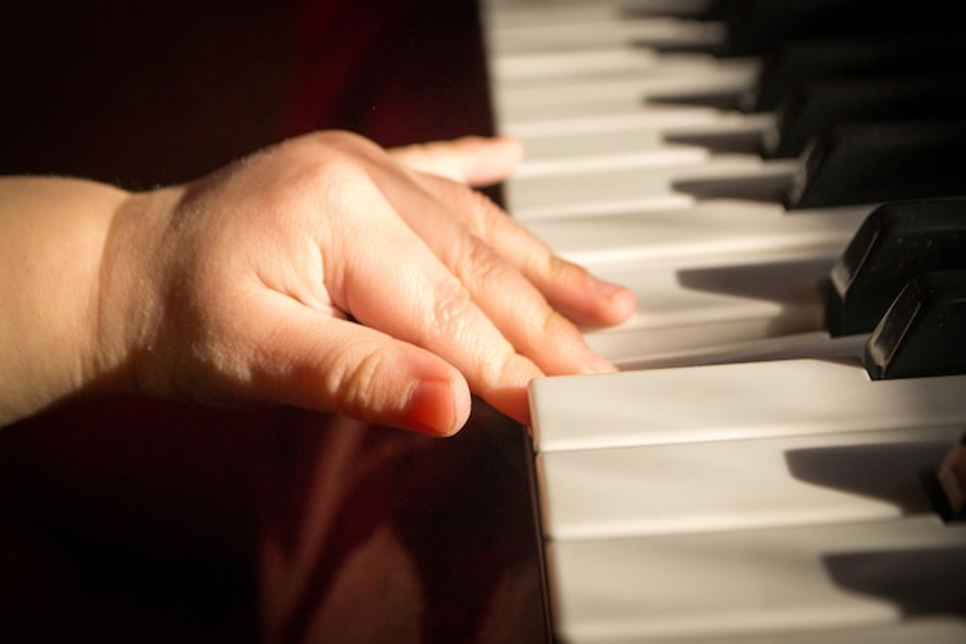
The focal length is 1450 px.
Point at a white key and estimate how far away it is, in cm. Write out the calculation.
Location: (738, 482)
Opposite edges: (543, 498), (942, 460)
Size in pixels = √((942 − 543)² + (498 − 460)²) = 401 px
True size ≈ 5.2 cm
Distance = focal length × true size / size in pixels = 1450 × 5.2 / 401 = 18.8 cm
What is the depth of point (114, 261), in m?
0.252
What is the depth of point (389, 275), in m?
0.236
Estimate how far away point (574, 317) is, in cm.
23.6
